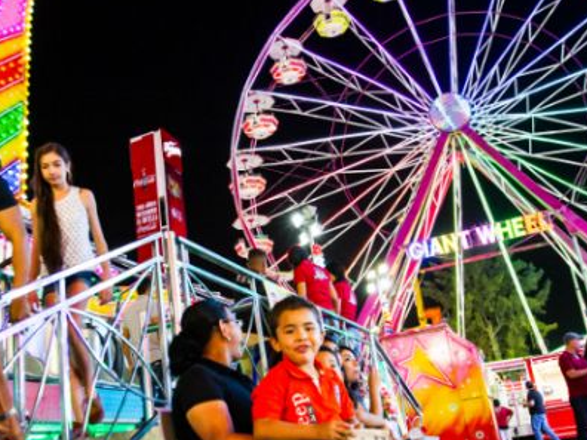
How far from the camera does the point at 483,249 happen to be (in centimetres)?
2858

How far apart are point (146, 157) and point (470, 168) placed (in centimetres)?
1041

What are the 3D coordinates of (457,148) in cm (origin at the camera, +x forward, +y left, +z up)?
(1543, -387, 167)

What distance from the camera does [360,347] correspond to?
7.90 meters

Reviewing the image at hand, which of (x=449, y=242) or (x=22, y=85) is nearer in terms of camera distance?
(x=22, y=85)

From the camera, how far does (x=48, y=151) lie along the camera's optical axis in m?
4.05

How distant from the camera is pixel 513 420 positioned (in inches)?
670

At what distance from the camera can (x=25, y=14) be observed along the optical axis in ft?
23.2

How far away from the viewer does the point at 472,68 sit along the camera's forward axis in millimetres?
15056

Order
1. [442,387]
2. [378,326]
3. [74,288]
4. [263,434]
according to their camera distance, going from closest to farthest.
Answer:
[263,434]
[74,288]
[442,387]
[378,326]

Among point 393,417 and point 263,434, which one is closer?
point 263,434

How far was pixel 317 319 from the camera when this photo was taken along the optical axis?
2777 mm

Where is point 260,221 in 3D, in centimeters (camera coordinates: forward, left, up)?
(1557, 79, -4)

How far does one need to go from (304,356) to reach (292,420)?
0.27 m

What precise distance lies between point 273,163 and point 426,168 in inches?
142

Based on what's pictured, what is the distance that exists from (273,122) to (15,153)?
894 centimetres

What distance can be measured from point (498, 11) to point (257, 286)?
37.6 ft

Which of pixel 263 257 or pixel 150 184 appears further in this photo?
pixel 150 184

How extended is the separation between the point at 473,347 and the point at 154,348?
6.71 m

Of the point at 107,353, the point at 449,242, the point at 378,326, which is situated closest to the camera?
the point at 107,353

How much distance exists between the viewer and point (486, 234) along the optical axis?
24.7 meters

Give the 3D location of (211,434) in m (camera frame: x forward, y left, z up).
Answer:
(2.51, 0.32, -0.84)

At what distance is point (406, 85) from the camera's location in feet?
49.8
